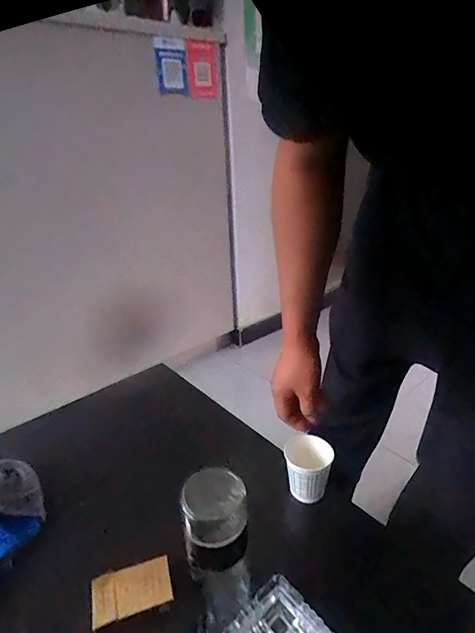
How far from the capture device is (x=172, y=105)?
1296 millimetres

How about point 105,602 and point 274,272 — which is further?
point 274,272

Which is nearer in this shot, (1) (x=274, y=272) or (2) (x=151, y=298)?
(2) (x=151, y=298)

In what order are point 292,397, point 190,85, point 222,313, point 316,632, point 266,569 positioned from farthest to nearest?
1. point 222,313
2. point 190,85
3. point 266,569
4. point 292,397
5. point 316,632

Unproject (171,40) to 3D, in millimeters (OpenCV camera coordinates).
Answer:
(-221, -917, 1265)

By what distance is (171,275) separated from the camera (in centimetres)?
151.2

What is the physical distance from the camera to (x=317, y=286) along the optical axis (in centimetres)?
52.1

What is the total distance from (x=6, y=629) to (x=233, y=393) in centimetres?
138.8

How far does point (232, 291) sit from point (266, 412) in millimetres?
620

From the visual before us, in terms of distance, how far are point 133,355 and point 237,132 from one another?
3.232 ft

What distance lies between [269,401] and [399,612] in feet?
4.374

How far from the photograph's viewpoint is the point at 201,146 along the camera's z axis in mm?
1428

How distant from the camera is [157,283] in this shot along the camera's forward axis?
1449mm

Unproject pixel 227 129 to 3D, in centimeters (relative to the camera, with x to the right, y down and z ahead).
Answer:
(-3.8, -73.5, 149.8)

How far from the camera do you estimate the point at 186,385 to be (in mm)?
792

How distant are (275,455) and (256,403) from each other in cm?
120.2

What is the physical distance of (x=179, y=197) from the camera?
137.3 centimetres

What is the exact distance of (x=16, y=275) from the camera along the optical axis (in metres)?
0.616

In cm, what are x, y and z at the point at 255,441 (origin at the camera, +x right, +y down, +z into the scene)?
(3.3, 22.9, 69.9)

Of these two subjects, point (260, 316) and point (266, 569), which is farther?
point (260, 316)

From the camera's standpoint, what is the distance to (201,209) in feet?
4.961

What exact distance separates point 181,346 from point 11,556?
117.9 cm

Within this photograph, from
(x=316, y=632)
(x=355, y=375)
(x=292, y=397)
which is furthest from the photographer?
(x=355, y=375)
